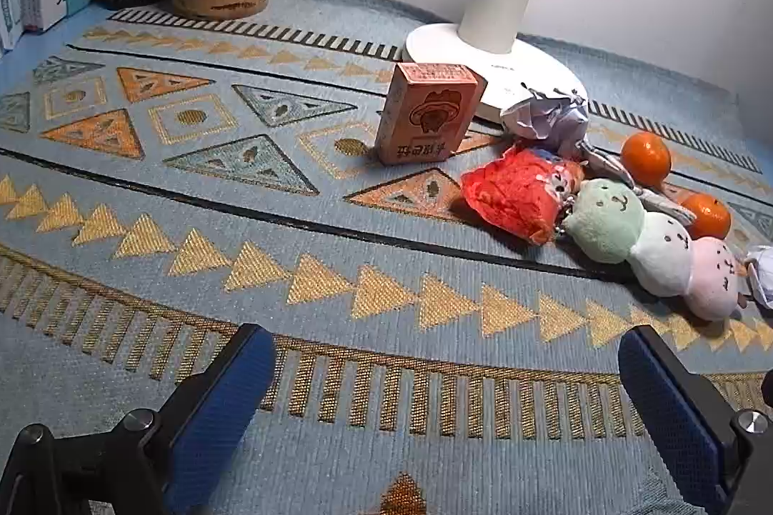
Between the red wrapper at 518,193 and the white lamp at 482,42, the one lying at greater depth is the white lamp.
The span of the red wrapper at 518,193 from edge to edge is 4.9 cm.
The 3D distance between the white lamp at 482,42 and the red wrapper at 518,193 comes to 19.1 cm.
